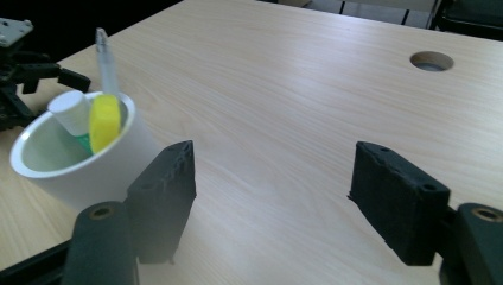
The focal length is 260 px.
How long is the yellow marker at pixel [106, 111] at its longest point (meters)? Reply in plain English.

About 0.034 m, I think.

How far from the camera would you say the yellow marker at pixel [106, 111] is (meters)? Reply in plain English.

Looks like 0.162 m.

I'd like to know the width of the yellow marker at pixel [106, 111]. Report lengths in meters. Reply in plain English.

Around 0.021 m across.

dist the yellow marker at pixel [106, 111] to the white cup at pixel [86, 181] (meters)? Reply in plain English.

Estimated: 0.047 m.

